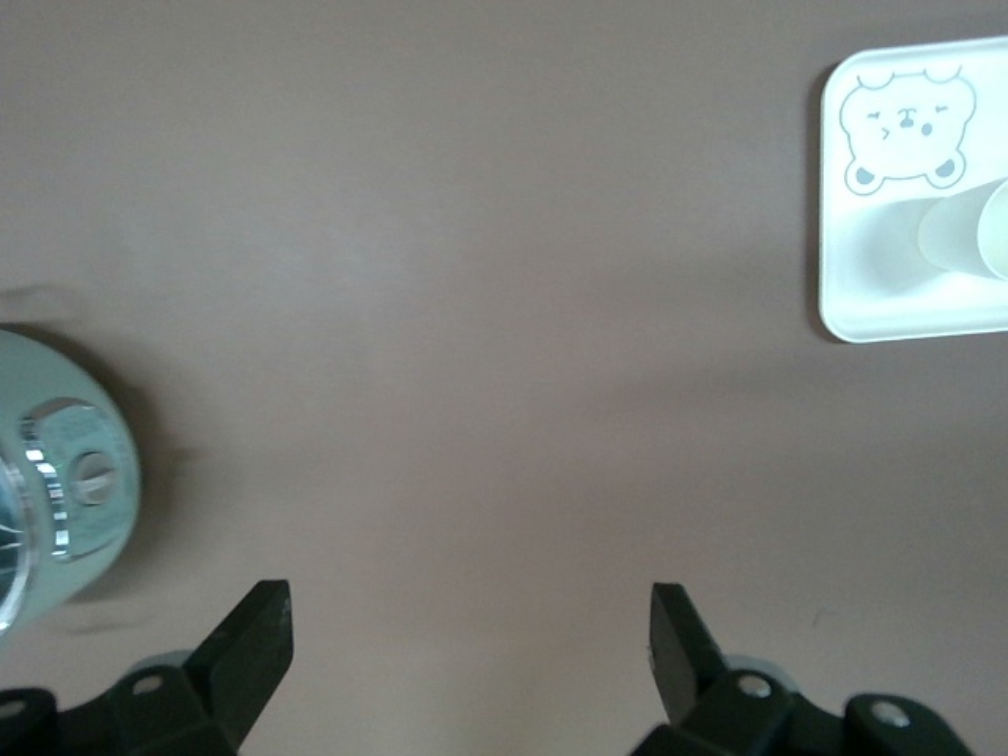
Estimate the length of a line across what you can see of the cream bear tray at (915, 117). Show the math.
True size ~ 22.1 cm
Opposite edges: (914, 48), (914, 336)
Apparent size = 336 - 48 = 288 px
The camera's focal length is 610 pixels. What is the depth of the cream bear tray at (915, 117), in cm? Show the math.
Distance = focal length * true size / apparent size = 610 * 22.1 / 288 = 46.8 cm
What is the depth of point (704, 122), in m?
0.478
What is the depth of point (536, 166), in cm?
48.7
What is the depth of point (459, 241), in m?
0.500
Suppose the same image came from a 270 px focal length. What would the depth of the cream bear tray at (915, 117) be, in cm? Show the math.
Distance = focal length * true size / apparent size = 270 * 22.1 / 288 = 20.7 cm
